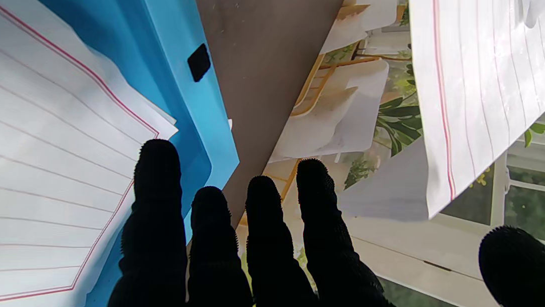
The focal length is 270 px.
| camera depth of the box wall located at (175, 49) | 19.8 centimetres |
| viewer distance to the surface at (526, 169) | 47.5 centimetres |
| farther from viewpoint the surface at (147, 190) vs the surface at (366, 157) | the surface at (366, 157) |
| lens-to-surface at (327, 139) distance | 58.7 centimetres |
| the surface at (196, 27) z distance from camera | 20.9 centimetres |
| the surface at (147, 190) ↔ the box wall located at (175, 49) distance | 14.7 centimetres |
